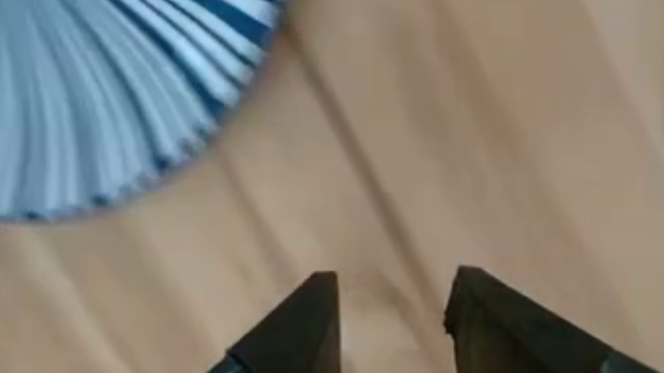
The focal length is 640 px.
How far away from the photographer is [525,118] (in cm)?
20.6

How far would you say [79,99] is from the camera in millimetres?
219

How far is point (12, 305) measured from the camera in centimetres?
26.2

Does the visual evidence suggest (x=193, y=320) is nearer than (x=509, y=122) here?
No

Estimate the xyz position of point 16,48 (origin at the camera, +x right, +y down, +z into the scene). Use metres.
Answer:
(-0.109, -0.048, 0.221)

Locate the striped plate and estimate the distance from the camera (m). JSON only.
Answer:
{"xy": [0, 6], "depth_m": 0.218}

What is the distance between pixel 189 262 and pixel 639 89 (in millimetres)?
167

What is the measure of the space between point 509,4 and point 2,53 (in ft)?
0.563

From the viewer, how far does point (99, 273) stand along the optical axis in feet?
0.822

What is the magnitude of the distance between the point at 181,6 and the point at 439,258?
4.76 inches

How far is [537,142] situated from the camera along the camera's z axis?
0.682ft

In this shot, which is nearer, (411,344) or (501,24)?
(501,24)

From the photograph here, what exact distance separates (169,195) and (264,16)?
7.9 cm

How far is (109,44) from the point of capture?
0.702 feet

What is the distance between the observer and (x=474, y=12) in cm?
20.0

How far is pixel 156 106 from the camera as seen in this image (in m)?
0.212

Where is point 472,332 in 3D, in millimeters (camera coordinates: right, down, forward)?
(20, 21, 90)
